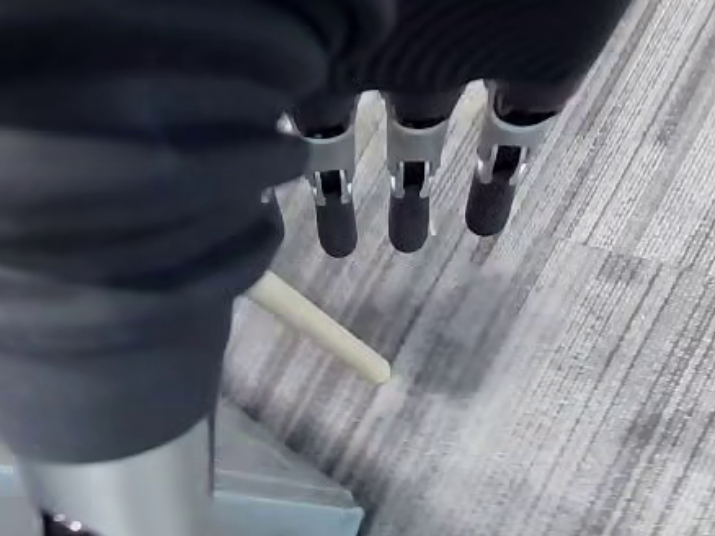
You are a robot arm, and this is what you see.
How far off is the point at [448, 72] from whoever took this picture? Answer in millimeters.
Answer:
92 mm
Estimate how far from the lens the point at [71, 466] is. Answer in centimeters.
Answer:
6.0 cm
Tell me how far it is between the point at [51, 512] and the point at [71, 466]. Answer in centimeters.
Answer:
1.1 cm
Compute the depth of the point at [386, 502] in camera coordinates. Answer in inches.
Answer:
16.5 in
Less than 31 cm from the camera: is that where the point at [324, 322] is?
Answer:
no
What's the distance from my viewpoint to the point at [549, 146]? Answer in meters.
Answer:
0.528 m
